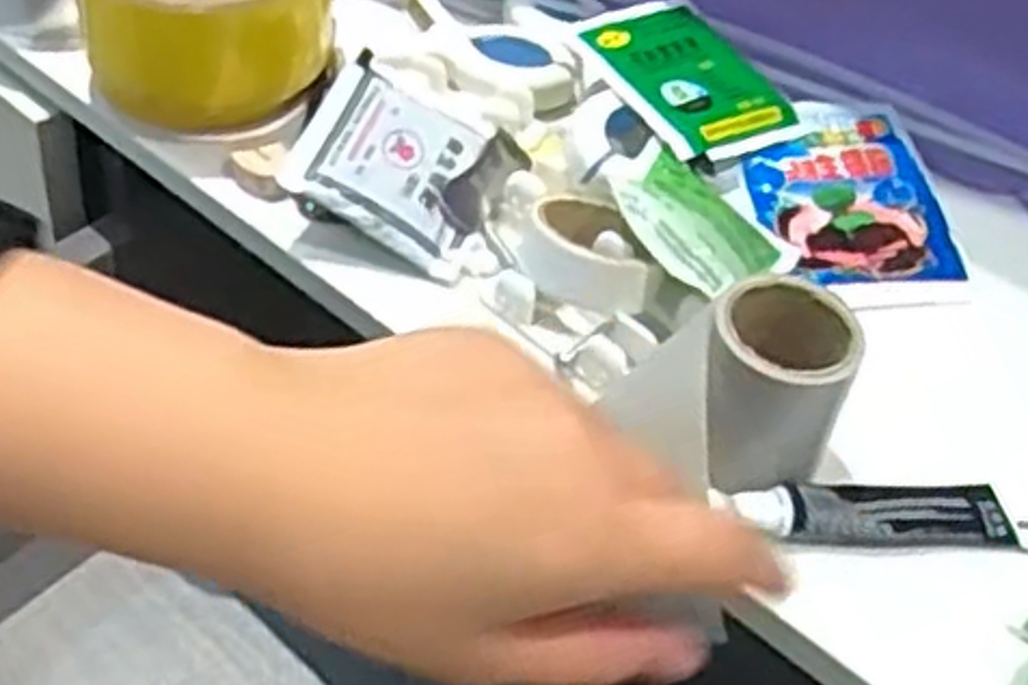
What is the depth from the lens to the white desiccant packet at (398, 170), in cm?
43.4
